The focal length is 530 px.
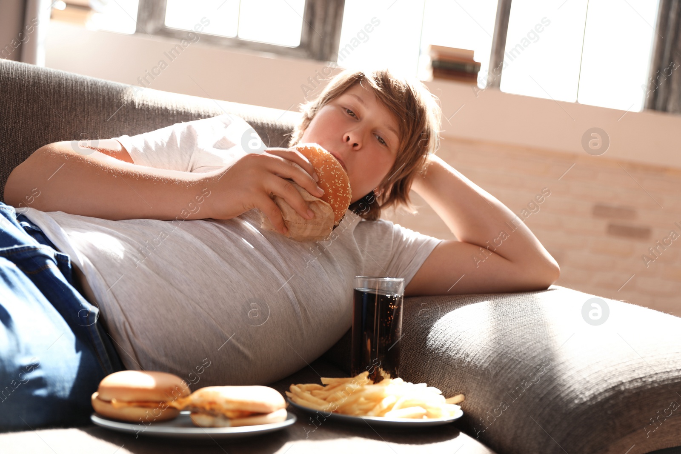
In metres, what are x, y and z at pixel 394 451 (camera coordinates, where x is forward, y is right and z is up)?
(0.77, 0.08, -0.32)

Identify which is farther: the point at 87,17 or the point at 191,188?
the point at 87,17

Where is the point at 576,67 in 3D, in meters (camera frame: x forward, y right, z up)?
(3.25, 1.44, 0.98)

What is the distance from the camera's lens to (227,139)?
1357 millimetres

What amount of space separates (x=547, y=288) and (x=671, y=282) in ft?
7.09

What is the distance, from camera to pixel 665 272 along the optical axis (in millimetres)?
3096

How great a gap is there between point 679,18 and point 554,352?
3285 mm

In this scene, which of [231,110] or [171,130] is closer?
[171,130]

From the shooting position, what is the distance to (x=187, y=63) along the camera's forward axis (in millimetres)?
2619

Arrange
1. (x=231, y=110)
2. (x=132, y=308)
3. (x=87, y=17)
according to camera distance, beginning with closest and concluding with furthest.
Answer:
(x=132, y=308) → (x=231, y=110) → (x=87, y=17)

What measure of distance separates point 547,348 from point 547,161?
7.56 ft

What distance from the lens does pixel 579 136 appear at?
2945 millimetres

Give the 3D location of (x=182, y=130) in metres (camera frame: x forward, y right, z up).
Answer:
(1.32, -0.39, 0.24)

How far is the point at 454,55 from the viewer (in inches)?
115

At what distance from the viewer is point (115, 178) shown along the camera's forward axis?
1102mm

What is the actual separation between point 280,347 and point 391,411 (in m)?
0.31

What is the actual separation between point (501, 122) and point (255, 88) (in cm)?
133

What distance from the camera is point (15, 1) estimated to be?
2057 mm

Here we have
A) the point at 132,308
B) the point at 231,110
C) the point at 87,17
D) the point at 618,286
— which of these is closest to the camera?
the point at 132,308

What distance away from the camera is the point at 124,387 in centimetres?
70

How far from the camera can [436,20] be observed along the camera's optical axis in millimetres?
3117

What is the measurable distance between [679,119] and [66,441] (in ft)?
11.0
